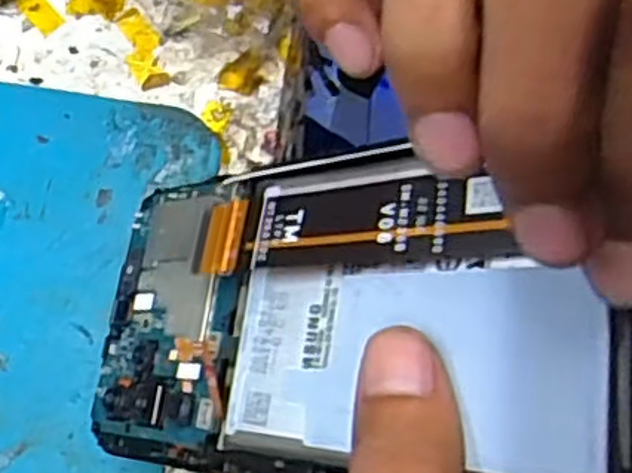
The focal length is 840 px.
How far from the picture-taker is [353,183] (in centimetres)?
18.4

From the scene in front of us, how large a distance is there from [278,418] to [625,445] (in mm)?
67

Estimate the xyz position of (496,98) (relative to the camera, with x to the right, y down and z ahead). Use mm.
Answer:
(24, -19, 121)

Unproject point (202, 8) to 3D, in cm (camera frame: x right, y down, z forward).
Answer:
(-4.1, -8.3, 29.7)

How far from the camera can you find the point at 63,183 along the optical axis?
0.883 ft

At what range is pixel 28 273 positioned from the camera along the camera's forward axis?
25.9 centimetres

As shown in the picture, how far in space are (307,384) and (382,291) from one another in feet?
0.081

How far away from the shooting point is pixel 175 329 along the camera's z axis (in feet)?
0.700

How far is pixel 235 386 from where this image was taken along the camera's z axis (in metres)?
0.191

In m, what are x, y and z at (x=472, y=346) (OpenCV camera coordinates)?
(0.026, 0.018, 0.158)

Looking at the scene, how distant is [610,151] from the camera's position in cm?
12.8

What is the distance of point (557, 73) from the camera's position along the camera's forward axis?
119 mm

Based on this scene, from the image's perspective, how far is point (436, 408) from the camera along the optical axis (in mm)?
150

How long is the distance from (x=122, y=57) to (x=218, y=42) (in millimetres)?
35

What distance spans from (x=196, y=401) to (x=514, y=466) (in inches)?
3.11

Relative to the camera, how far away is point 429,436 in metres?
0.147

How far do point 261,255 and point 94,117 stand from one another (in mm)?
119
